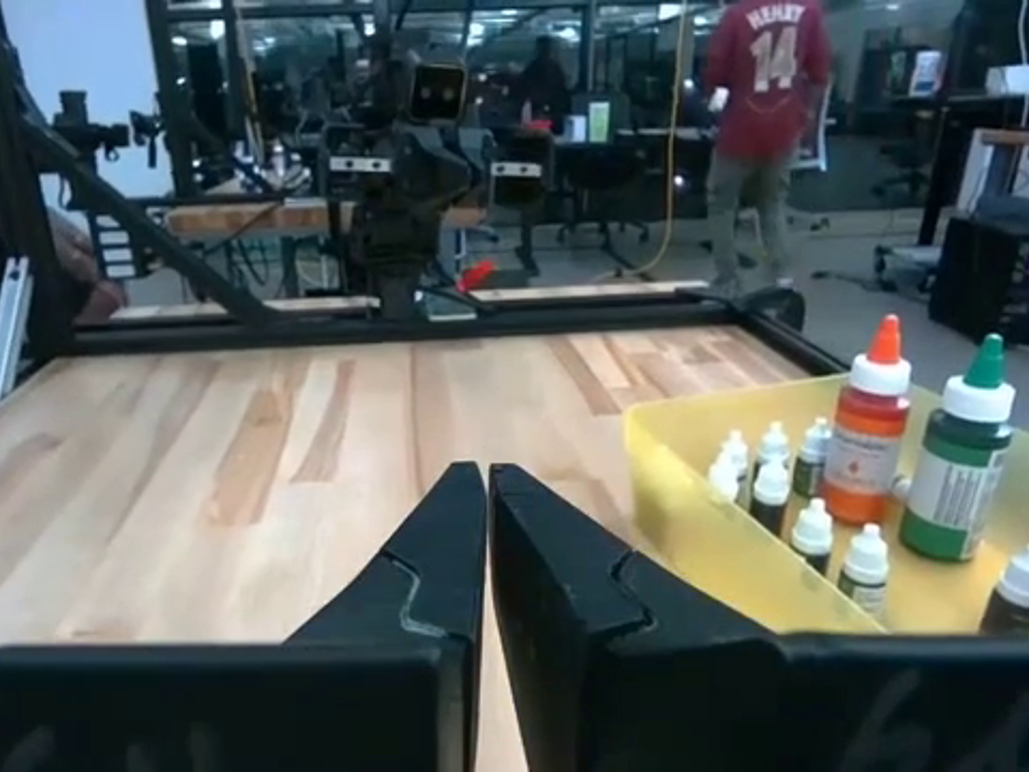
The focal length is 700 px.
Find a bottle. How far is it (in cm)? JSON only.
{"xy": [873, 406], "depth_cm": 37.4}
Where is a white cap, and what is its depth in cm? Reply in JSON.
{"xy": [1025, 580], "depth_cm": 29.9}
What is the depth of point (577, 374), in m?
0.64
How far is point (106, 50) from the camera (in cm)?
285.8
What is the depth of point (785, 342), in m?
0.67
